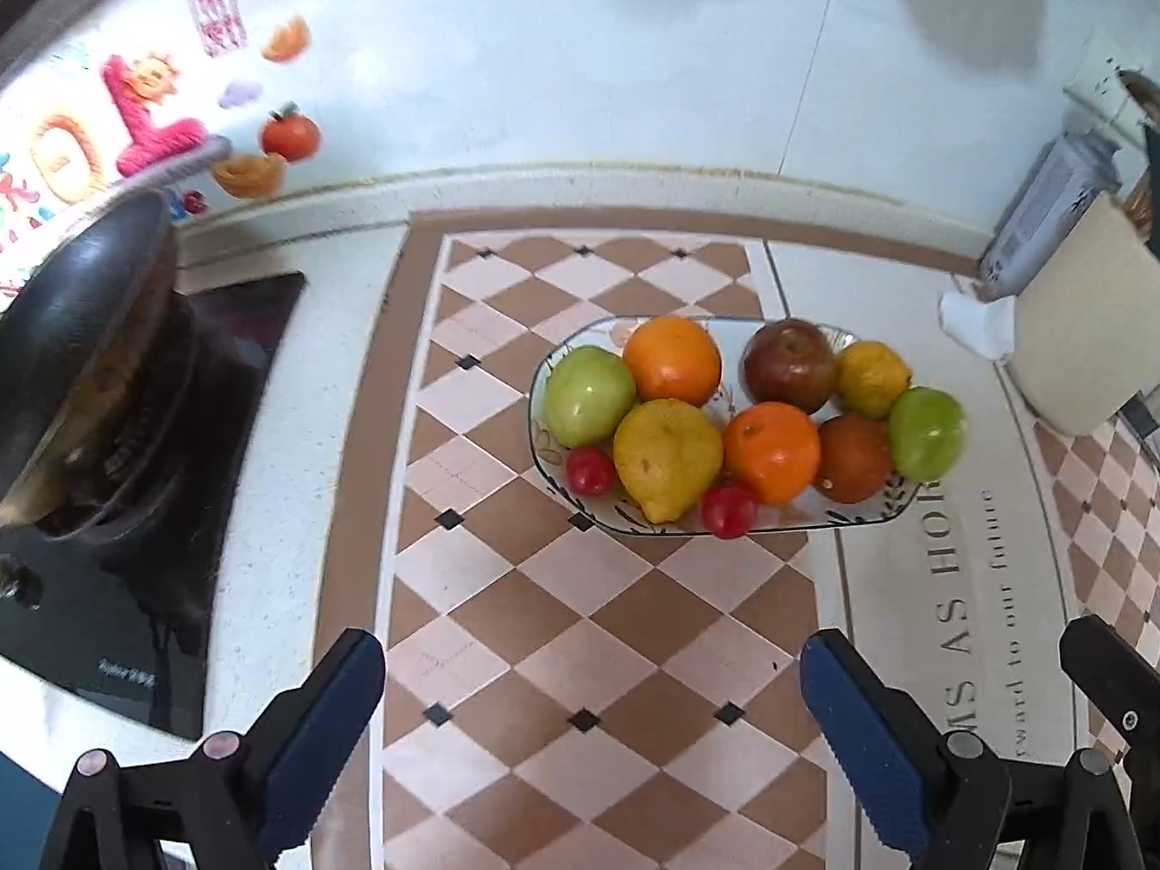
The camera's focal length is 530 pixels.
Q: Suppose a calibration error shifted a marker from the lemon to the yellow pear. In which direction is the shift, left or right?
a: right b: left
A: b
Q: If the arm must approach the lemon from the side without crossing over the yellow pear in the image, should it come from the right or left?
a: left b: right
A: b
